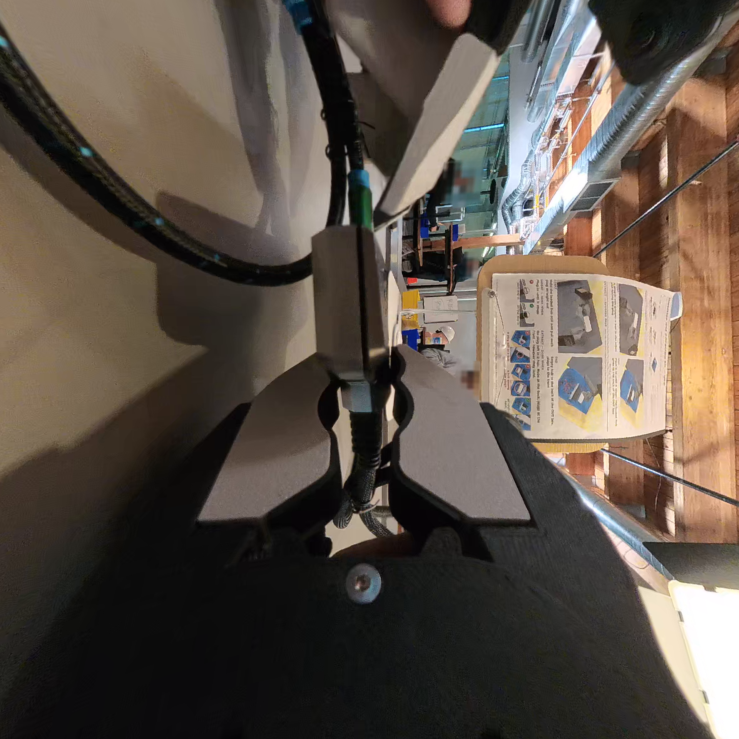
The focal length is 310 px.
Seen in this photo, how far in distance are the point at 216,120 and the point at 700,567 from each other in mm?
815

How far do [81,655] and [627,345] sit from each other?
0.717 meters

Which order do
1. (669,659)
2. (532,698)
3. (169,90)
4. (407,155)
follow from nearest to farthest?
(532,698) < (169,90) < (407,155) < (669,659)

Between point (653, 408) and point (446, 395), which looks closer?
point (446, 395)

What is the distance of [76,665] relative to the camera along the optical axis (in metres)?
0.045

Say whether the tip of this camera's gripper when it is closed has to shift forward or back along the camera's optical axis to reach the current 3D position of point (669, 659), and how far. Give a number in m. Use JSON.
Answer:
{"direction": "forward", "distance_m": 0.357}

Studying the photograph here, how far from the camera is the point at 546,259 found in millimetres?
541

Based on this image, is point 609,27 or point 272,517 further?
point 609,27

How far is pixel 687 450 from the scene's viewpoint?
2761 mm

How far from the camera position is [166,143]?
0.285 ft

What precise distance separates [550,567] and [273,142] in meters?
0.183

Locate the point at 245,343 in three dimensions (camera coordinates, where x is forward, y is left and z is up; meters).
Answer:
(0.124, 0.050, 0.010)

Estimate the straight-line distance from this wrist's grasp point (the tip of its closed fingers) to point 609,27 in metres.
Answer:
0.194

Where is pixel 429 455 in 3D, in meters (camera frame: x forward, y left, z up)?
(0.077, -0.015, -0.021)

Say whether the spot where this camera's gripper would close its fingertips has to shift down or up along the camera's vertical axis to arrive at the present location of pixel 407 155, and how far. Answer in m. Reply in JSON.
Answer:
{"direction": "up", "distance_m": 0.068}

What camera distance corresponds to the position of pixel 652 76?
5.91 inches

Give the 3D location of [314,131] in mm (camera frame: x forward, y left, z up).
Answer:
(190, 34, 146)

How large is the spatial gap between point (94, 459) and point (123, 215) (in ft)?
0.177

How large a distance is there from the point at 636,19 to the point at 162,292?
0.752ft

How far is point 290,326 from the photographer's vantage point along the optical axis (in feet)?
0.531

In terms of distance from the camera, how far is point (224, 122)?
0.362ft

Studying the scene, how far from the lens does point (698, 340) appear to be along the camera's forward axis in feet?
9.104

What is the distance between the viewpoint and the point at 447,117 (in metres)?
0.105

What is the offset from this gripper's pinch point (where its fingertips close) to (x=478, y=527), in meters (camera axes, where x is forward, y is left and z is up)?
(-0.082, -0.023, -0.040)

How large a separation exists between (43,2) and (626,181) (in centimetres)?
578.6

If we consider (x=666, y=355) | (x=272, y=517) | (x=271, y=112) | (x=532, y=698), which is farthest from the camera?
(x=666, y=355)

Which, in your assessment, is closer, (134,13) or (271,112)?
(134,13)
